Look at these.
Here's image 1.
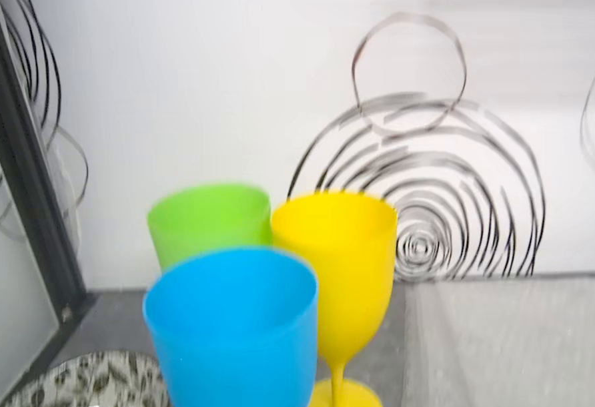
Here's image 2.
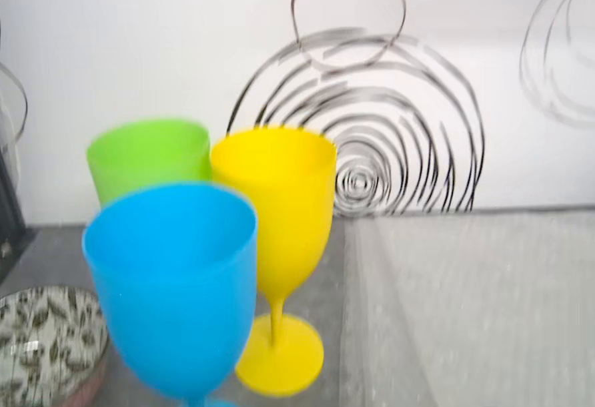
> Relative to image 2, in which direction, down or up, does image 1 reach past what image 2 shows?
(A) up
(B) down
A
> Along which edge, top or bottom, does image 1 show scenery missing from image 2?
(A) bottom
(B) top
B
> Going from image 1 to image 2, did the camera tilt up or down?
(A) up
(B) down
B
